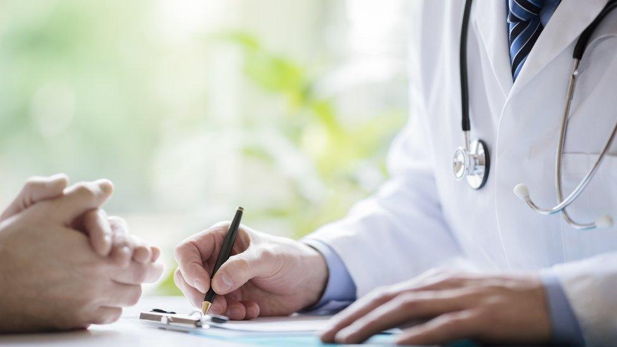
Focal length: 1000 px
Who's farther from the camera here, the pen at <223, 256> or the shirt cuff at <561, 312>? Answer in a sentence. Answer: Comparing the pen at <223, 256> with the shirt cuff at <561, 312>, the object at greater depth is the pen.
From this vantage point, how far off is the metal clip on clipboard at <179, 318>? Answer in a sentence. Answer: From the viewpoint of this photo, the metal clip on clipboard at <179, 318> is 1.16 m away.
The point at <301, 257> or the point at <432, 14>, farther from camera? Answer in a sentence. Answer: Between the point at <301, 257> and the point at <432, 14>, the greater distance from the camera belongs to the point at <432, 14>.
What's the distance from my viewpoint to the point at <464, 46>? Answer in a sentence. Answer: The camera sees the point at <464, 46> at a depth of 1.47 m.
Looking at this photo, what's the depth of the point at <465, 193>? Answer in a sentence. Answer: Along the camera's viewing axis, the point at <465, 193> is 1.46 m out.
